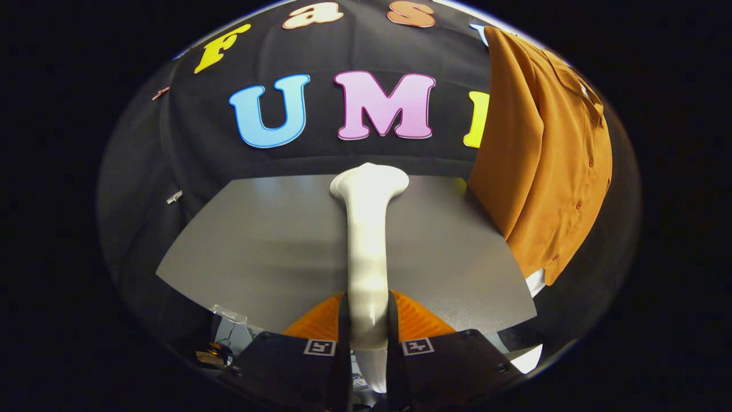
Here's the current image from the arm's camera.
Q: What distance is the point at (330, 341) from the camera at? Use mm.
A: It's roughly 66 mm from the lens.
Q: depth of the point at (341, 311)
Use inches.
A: The camera is 4.2 in from the point at (341, 311).
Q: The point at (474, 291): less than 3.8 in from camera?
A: No.
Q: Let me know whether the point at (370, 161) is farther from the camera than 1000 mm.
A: No.
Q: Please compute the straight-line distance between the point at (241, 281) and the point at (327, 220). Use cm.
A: Looks like 14.9 cm.
